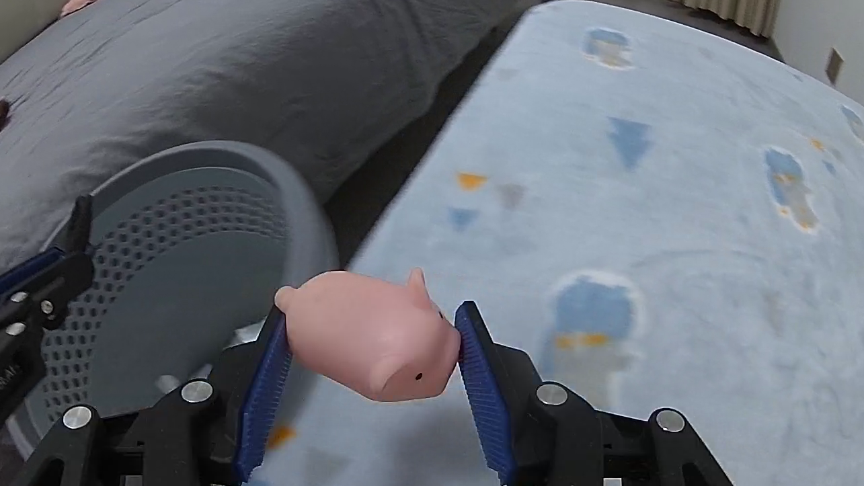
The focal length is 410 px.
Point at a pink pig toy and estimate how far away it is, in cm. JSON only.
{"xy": [380, 338], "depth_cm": 9.7}
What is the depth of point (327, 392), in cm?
17.5
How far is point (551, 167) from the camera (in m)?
0.24
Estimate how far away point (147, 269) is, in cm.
34.8
